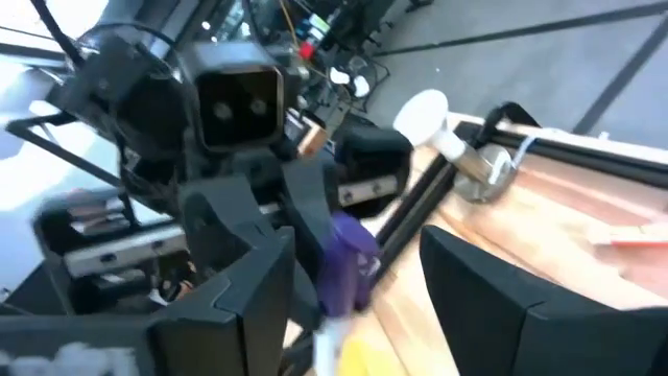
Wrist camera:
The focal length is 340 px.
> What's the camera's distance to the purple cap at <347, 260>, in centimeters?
11.5 cm
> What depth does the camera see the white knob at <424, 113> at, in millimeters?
469 mm
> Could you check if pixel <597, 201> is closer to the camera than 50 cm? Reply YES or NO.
YES
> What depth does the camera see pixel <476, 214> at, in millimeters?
516 mm
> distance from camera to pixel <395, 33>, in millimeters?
4512 mm
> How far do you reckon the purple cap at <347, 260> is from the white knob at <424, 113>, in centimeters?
39.6 cm
